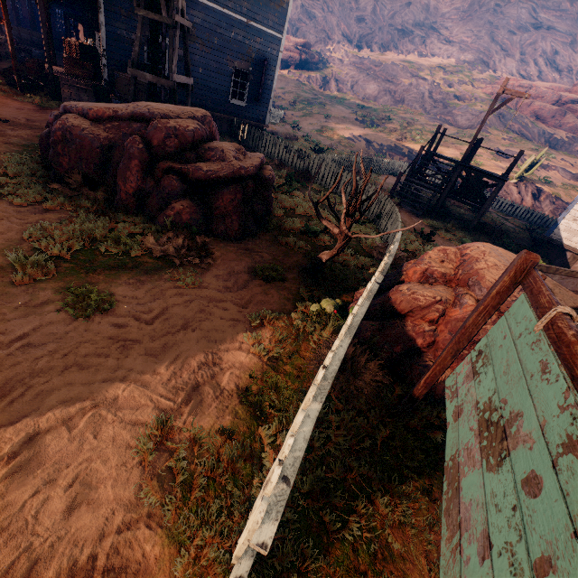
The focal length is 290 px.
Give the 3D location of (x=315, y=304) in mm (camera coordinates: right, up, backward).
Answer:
(460, -273, -4992)

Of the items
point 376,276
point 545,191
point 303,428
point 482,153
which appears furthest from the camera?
point 482,153

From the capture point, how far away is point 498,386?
2.00 meters

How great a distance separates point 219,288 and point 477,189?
13365mm

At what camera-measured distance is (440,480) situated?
10.2 ft

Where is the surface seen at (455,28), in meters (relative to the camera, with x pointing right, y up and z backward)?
(31.84, 49.78, -55.22)

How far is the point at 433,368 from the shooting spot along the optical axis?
124 inches

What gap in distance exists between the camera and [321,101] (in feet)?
128

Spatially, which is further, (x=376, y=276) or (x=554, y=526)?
(x=376, y=276)

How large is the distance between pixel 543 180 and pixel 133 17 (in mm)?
32602

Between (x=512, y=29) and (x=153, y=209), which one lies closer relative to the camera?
(x=153, y=209)

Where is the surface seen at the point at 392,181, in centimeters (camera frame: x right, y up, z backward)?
(697, 727, -1947)

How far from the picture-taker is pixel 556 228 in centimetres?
1189

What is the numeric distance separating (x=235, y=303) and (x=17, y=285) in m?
2.81

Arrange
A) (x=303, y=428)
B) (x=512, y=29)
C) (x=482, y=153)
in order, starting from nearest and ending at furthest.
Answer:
1. (x=303, y=428)
2. (x=482, y=153)
3. (x=512, y=29)

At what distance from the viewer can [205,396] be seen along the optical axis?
3.23 metres

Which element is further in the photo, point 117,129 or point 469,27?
point 469,27

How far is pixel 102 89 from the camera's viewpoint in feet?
40.5

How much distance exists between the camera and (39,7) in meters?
10.1

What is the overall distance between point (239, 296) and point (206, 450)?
8.19 feet

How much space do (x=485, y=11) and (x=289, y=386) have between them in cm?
8186

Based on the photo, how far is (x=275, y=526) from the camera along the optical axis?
1.71m

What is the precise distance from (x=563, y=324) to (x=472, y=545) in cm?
130
